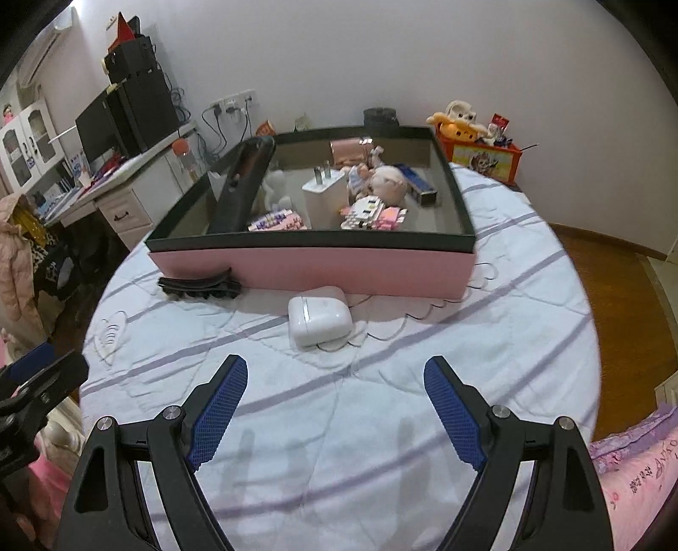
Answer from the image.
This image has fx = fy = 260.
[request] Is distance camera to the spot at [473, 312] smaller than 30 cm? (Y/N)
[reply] Y
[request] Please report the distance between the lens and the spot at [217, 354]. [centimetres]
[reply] Somewhere near 17.9 cm.
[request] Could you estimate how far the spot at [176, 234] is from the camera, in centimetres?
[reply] It's 23.7 cm away.
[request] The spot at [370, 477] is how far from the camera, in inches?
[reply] It's roughly 4.5 in from the lens.
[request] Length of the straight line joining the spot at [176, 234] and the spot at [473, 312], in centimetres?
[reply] That's roughly 28.6 cm.
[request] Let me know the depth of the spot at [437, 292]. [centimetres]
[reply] Close to 17.9 cm.
